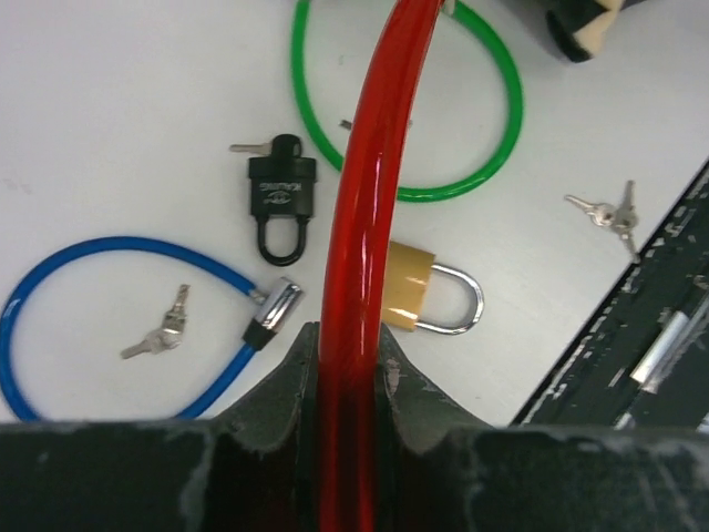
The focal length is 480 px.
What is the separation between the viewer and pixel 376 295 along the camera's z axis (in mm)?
101

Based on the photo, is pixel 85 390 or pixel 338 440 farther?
pixel 85 390

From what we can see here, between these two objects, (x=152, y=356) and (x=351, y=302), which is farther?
(x=152, y=356)

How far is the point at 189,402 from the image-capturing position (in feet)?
1.282

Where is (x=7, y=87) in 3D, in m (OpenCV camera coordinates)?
(-0.311, -0.160, 0.424)

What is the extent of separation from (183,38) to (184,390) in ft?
1.017

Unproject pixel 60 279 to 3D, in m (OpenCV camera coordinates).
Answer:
(-0.249, 0.012, 0.403)

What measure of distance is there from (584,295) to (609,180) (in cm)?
10.4

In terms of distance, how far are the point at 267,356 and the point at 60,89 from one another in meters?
0.302

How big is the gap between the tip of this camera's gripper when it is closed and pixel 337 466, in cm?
5.7

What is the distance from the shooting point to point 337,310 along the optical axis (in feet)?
0.329

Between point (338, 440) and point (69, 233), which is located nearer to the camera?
point (338, 440)

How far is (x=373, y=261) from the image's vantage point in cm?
10.1

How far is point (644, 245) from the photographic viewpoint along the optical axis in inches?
16.01

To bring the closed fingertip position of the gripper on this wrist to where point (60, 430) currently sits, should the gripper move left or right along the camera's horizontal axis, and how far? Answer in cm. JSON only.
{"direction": "left", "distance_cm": 2.0}

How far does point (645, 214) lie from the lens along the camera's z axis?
1.342 feet

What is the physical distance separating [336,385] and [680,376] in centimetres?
40.3

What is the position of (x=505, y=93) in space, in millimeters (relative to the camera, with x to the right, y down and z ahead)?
(133, -152, 421)

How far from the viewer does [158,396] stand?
39.1 cm

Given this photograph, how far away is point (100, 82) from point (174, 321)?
8.88 inches

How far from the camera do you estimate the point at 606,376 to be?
39.1 cm

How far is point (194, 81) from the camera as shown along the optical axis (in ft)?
1.391

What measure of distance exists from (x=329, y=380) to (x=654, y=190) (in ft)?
1.373

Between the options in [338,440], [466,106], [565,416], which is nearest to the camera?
[338,440]

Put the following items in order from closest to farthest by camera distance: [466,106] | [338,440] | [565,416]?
[338,440]
[565,416]
[466,106]

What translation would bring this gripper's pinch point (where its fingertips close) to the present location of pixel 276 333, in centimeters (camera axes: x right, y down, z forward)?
(-6.1, 3.5, 23.5)

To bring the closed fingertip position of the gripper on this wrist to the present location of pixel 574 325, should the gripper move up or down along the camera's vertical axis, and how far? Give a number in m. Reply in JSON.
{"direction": "down", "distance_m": 0.030}
